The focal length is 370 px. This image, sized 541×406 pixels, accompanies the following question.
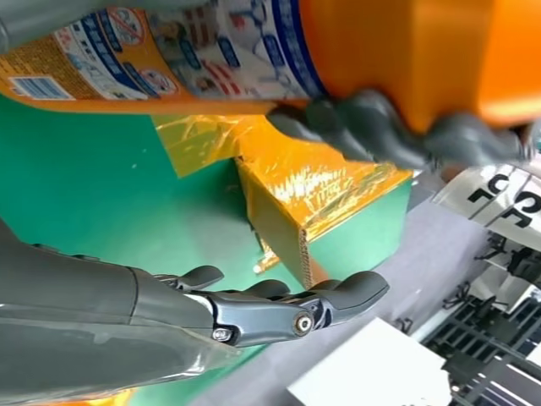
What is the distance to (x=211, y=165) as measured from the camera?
1.286ft

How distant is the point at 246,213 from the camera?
1.482 ft

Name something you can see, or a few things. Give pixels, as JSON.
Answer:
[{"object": "label", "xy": [167, 52]}]

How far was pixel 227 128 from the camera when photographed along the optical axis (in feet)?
1.250

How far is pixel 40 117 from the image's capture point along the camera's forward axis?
0.904ft
